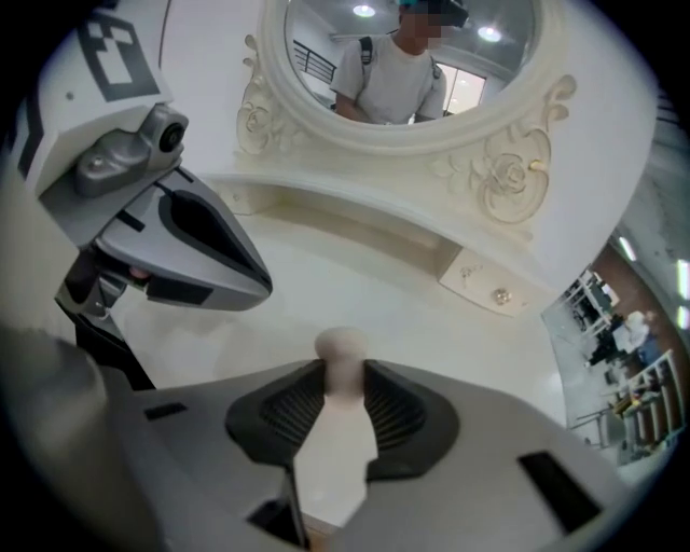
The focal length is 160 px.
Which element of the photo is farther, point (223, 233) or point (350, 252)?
point (350, 252)

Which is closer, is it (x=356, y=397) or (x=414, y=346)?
(x=356, y=397)

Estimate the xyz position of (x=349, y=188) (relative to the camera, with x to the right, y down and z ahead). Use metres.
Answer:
(0.005, -0.132, 0.216)

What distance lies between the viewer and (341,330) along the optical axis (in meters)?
0.12

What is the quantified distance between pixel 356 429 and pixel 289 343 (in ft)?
0.32

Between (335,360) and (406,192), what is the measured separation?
0.29m

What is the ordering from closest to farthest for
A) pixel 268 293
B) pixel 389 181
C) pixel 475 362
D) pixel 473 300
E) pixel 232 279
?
pixel 232 279 → pixel 268 293 → pixel 475 362 → pixel 473 300 → pixel 389 181

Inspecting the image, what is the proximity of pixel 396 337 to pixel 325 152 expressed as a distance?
34.7 centimetres

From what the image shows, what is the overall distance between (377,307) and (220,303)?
0.16 m

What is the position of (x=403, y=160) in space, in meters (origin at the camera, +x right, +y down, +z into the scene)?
(0.098, -0.204, 0.232)

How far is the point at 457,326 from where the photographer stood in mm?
188

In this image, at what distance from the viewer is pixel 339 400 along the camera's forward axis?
0.10 metres

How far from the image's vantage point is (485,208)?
0.22 m

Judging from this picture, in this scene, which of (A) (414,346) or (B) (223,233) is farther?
(A) (414,346)

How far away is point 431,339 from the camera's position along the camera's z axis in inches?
6.73

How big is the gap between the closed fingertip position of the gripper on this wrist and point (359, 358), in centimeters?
1.8

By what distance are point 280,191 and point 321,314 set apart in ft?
1.09

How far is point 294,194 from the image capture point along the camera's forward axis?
34.8 centimetres

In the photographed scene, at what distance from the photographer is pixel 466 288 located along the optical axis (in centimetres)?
21.3

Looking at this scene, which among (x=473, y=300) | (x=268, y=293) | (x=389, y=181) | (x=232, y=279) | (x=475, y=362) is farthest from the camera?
(x=389, y=181)

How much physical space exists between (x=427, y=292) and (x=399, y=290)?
0.05 meters

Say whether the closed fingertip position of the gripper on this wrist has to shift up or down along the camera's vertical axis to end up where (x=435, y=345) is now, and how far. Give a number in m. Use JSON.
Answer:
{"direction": "down", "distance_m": 0.023}

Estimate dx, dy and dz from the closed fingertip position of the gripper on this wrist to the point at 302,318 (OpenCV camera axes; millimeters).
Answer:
(-41, -11, 63)

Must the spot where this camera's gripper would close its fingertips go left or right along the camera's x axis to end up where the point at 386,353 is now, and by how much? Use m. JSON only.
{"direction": "right", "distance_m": 0.048}

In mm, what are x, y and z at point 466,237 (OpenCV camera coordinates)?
(146, -51, 168)

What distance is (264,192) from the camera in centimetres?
30.8

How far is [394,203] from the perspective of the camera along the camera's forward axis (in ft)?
0.64
